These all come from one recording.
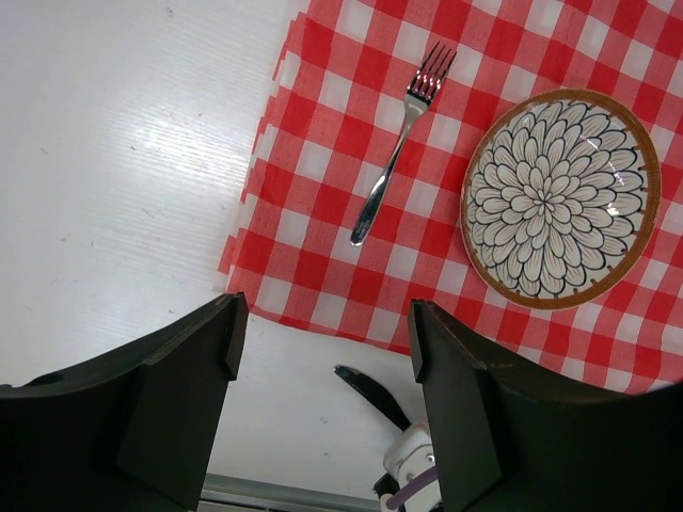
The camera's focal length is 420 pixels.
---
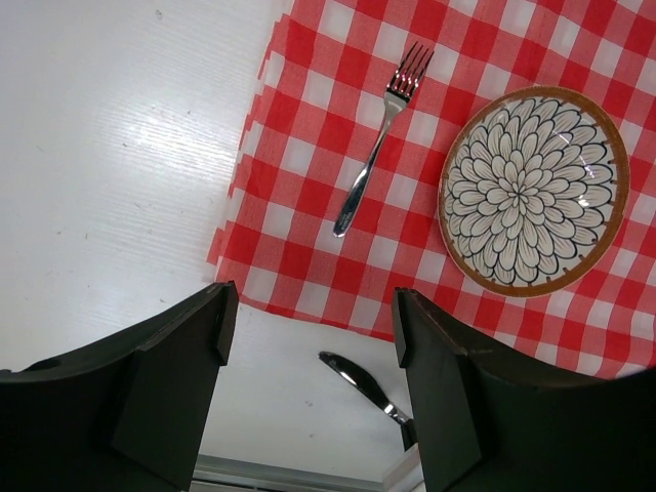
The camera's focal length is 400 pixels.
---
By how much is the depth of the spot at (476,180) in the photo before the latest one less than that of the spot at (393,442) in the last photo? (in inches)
3.1 inches
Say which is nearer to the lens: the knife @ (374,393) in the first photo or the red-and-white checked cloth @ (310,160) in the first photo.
the red-and-white checked cloth
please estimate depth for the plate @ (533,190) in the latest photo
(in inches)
16.5 inches
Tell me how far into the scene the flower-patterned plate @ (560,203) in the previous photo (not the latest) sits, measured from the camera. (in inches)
16.5 inches
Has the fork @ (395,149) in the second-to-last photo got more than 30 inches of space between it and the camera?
no
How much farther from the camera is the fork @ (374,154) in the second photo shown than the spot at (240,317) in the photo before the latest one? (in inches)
9.1 inches
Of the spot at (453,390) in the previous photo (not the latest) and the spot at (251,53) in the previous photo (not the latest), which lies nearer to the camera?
the spot at (453,390) in the previous photo (not the latest)
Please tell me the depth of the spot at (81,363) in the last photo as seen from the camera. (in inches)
3.0 inches
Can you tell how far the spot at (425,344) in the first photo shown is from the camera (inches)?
5.2 inches
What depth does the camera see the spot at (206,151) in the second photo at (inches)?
14.6 inches
